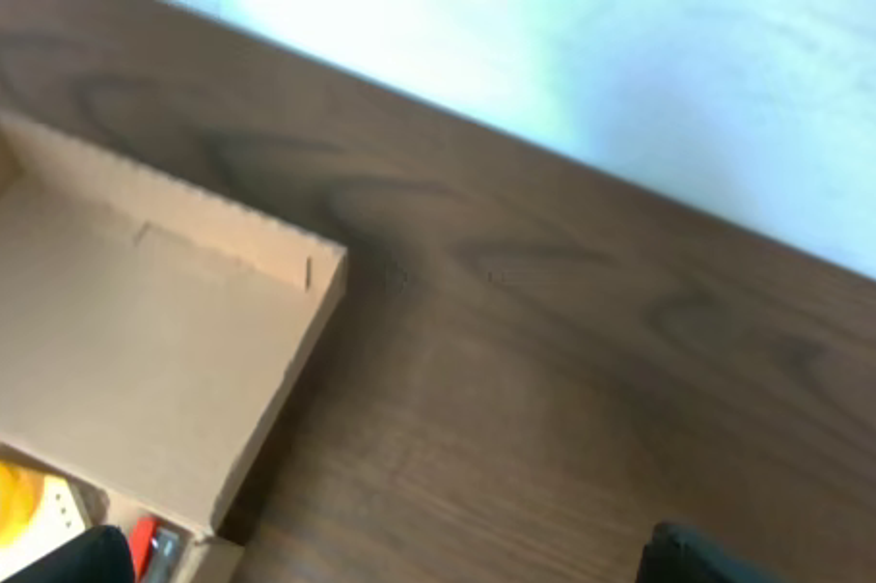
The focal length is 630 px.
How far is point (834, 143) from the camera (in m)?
0.369
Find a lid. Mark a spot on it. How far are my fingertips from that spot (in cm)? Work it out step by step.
Where the fingertips would meet: pixel (376, 575), depth ≈ 9.5 cm
Lid: pixel (78, 302), depth ≈ 31.0 cm
Forward = object depth - fingertip depth = 31.0 - 9.5 = 21.5 cm
Right of the fingertips ≈ -14.9 cm
Down from the fingertips ≈ -5.6 cm
Straight-line distance = √(forward² + right² + down²) = √(21.5² + (-14.9)² + (-5.6)²) = 26.8 cm
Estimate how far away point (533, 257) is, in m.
0.430
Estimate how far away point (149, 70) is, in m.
0.472
